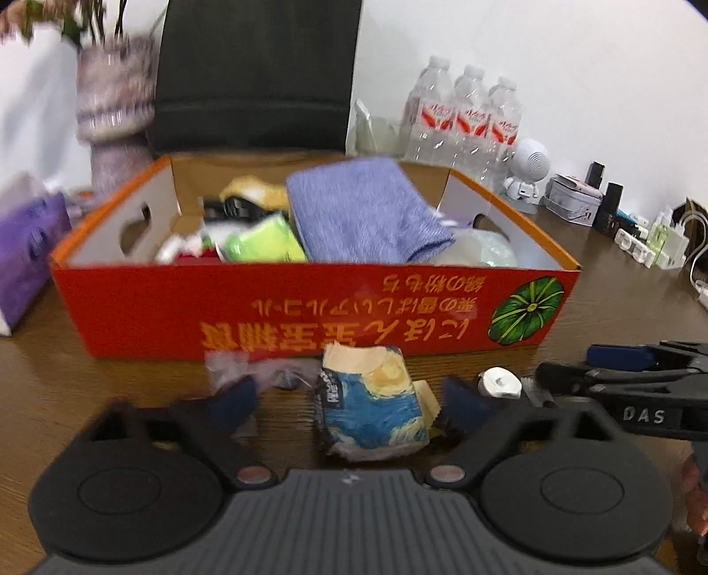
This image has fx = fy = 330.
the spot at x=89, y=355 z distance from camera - 17 cm
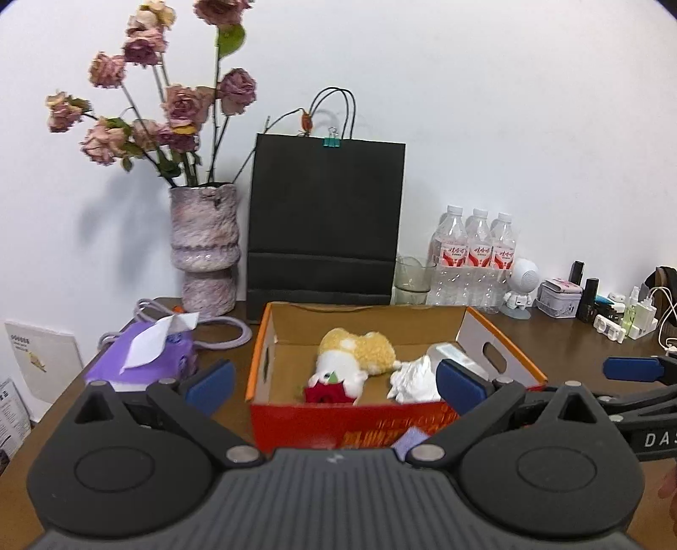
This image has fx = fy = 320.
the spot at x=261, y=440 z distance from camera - 28 cm
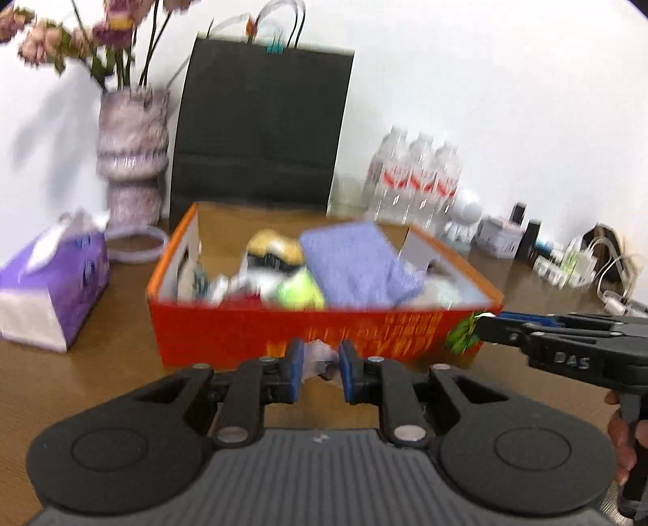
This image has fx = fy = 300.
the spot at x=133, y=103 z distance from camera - 33 cm
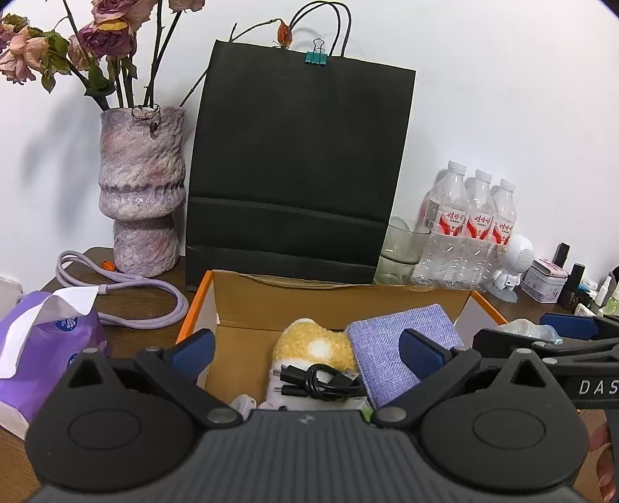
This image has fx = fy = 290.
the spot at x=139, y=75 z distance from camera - 34 cm
